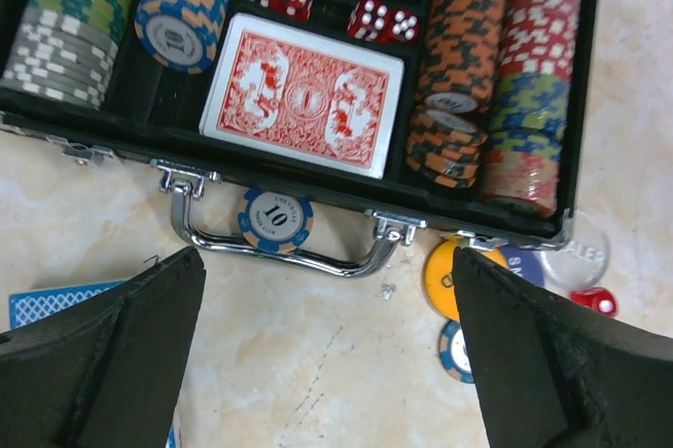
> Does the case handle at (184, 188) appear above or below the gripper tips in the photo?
The case handle at (184, 188) appears above the gripper tips in the photo.
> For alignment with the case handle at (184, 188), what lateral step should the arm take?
From here, 6.6 cm left.
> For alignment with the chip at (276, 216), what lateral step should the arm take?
From here, 2.7 cm left.
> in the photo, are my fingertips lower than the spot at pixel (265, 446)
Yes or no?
No.
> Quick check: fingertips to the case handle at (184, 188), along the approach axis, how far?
About 5.5 cm along the axis.
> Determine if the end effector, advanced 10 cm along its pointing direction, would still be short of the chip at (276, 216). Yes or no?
no
